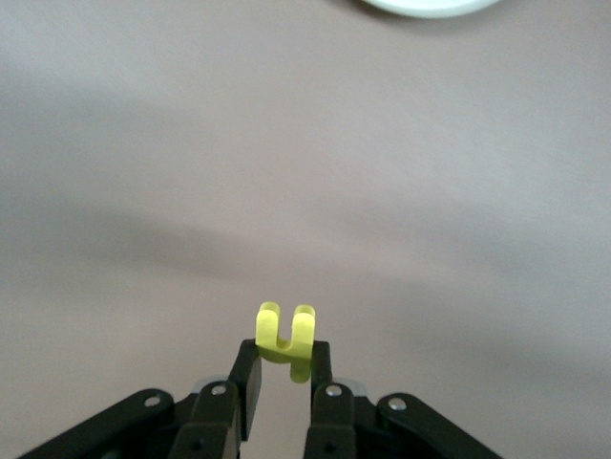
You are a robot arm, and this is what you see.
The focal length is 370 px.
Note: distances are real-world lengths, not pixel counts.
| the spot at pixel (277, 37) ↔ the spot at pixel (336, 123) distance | 7 centimetres. |
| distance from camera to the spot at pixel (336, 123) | 27 centimetres. |
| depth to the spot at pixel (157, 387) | 31 centimetres. |
